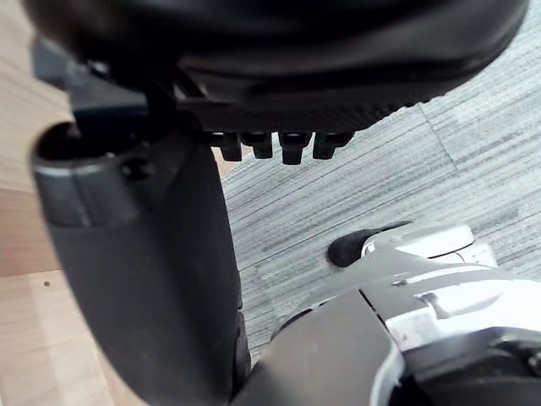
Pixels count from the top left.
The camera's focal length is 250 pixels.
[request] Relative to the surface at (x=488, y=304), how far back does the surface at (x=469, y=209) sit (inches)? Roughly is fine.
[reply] About 17 inches.
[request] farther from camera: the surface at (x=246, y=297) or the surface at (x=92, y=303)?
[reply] The surface at (x=246, y=297).
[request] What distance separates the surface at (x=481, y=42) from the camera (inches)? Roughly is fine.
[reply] About 2 inches.
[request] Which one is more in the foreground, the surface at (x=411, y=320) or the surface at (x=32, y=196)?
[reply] The surface at (x=411, y=320).
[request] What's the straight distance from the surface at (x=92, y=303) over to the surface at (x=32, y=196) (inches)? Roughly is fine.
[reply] About 16 inches.
